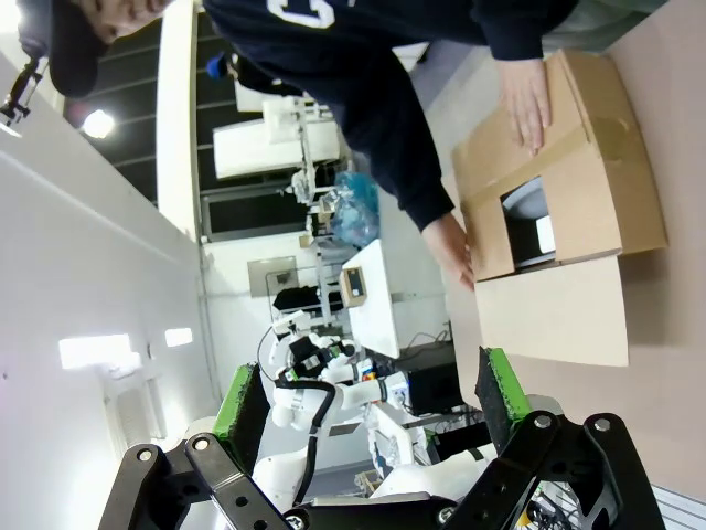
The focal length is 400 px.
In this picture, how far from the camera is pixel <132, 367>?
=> ~2.650 m
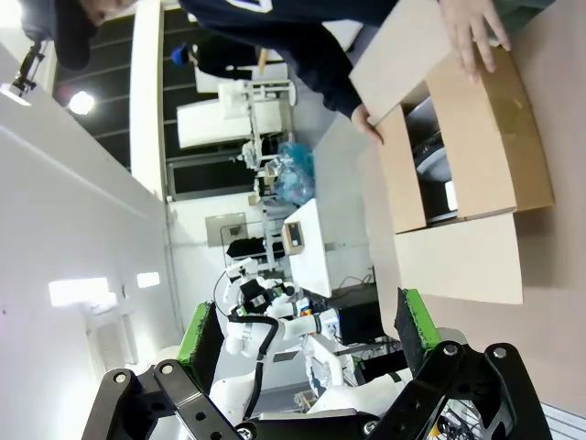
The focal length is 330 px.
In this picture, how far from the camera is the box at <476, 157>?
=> ~0.402 m
